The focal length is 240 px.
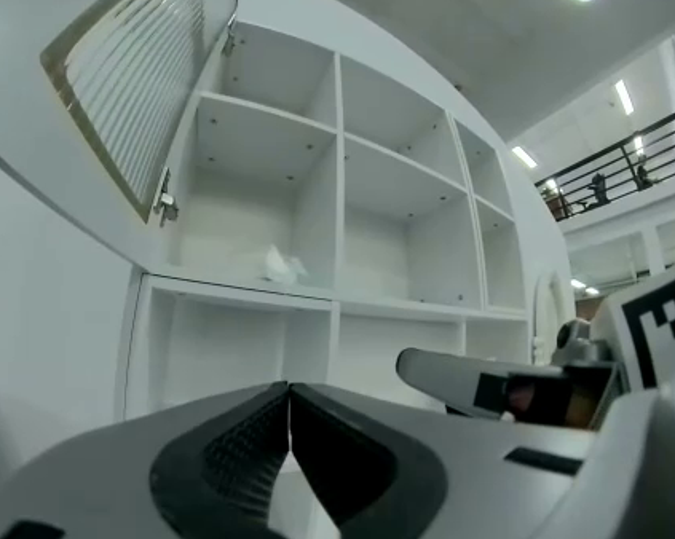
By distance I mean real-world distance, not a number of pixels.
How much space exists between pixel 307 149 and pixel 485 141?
0.716 meters

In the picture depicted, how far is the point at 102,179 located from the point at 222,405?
17.2 cm

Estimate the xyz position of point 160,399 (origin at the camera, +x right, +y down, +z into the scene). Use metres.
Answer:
(-0.335, 0.265, 0.361)

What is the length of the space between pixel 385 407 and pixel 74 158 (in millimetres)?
201

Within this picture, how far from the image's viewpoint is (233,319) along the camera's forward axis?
501 millimetres

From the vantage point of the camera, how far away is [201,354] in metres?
0.454

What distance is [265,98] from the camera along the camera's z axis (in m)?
0.640

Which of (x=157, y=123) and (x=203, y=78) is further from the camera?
(x=203, y=78)

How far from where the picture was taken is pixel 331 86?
50.6 cm

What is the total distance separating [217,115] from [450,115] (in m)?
0.713

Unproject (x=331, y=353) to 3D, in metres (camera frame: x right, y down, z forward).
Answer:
(-0.007, 0.124, 0.349)

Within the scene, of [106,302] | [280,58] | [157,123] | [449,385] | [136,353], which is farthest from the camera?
[280,58]

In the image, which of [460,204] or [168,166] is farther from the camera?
[460,204]

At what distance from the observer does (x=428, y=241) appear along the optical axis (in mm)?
719

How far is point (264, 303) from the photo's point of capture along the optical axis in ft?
1.058

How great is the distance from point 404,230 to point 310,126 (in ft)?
1.617

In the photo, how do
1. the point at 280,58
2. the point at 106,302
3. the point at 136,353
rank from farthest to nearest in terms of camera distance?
the point at 280,58 > the point at 106,302 > the point at 136,353

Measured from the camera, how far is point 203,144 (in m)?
0.436

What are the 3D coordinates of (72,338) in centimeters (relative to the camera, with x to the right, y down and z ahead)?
(-56.5, 16.4, 32.3)

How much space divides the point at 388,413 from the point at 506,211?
3.023ft

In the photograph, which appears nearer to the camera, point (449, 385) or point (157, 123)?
point (449, 385)

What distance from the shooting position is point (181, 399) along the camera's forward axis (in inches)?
16.27

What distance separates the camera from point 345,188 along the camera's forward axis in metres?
0.630
